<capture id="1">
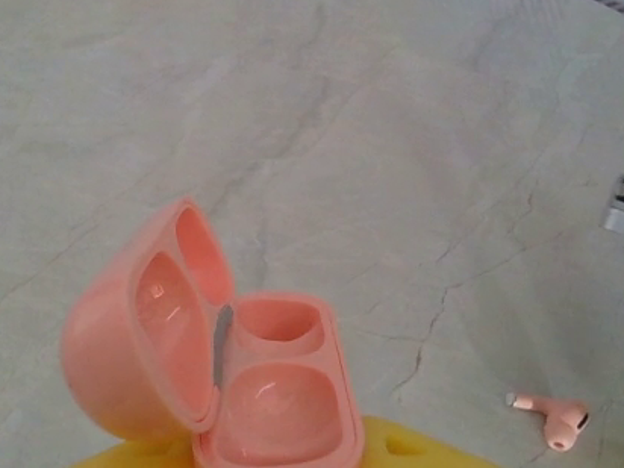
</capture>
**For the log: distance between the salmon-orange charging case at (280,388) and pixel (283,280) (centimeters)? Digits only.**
19.5

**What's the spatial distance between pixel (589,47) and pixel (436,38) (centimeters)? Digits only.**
13.7

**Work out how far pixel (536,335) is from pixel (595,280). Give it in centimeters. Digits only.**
5.8

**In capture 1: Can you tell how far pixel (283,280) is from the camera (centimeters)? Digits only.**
28.0

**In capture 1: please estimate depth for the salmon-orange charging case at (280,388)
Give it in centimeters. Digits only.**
8.6

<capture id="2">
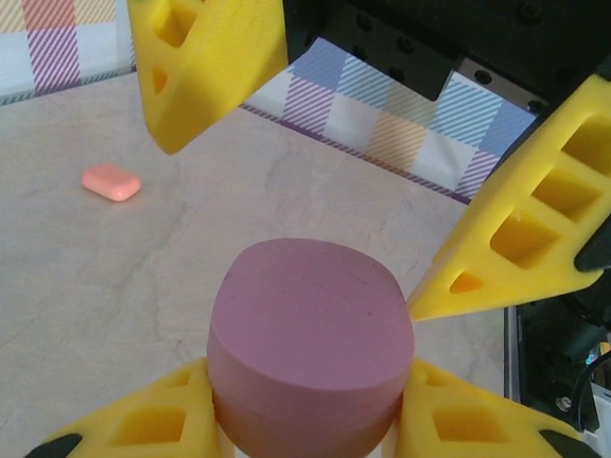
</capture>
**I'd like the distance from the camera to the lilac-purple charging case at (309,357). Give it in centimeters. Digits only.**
6.6

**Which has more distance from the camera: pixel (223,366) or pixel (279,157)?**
pixel (279,157)

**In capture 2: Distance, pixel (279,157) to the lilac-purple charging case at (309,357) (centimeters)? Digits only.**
60.2

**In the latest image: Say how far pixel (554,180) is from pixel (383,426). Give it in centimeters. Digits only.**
6.0

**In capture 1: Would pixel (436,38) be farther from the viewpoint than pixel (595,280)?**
yes

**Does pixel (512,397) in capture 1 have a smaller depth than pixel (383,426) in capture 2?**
no

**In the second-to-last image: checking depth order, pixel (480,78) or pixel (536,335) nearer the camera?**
pixel (536,335)

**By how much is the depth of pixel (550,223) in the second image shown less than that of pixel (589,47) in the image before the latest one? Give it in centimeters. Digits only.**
41.3

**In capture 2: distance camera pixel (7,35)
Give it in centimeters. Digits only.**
56.8

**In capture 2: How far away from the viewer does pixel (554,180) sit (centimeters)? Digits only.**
8.6

